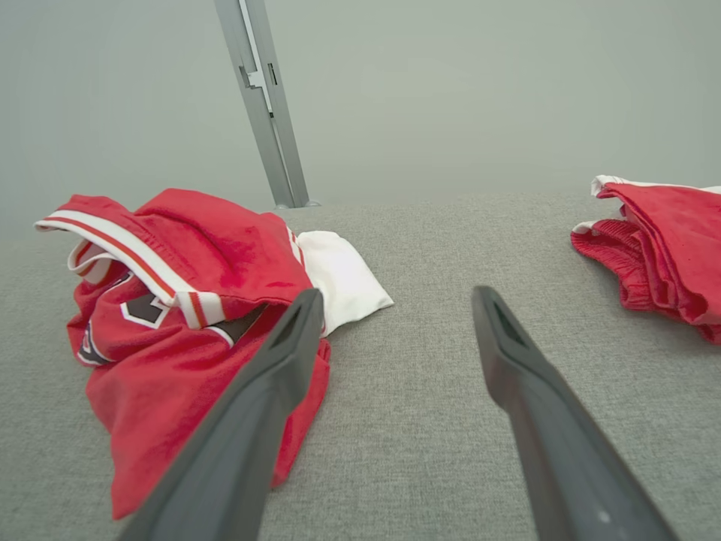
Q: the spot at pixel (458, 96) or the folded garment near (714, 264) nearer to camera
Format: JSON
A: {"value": "folded garment near (714, 264)"}
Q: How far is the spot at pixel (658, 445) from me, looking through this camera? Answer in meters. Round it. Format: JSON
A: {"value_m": 0.17}
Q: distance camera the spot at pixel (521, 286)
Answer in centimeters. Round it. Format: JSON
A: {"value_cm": 27}
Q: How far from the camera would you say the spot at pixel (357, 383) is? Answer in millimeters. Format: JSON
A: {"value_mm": 216}
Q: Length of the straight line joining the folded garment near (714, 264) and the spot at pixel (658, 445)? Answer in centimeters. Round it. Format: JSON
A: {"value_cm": 12}
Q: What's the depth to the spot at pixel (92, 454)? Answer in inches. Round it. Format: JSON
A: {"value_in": 8}
